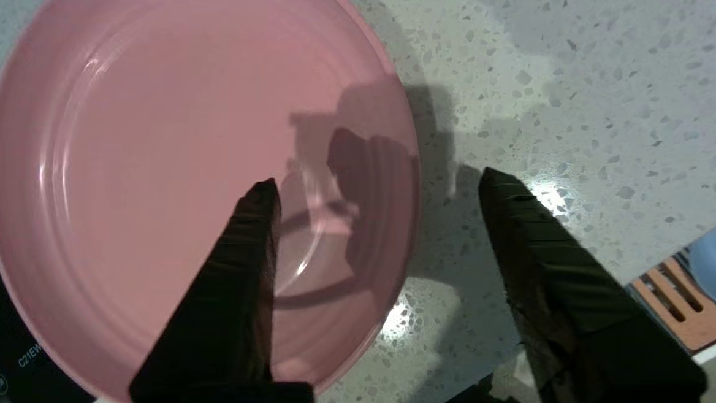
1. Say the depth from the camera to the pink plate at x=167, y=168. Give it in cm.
~18.9 cm
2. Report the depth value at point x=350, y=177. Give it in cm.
~16.8 cm
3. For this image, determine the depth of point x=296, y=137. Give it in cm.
~17.4 cm
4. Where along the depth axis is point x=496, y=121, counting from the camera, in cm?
~15.8 cm
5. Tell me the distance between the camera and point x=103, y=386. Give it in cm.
~17.3 cm
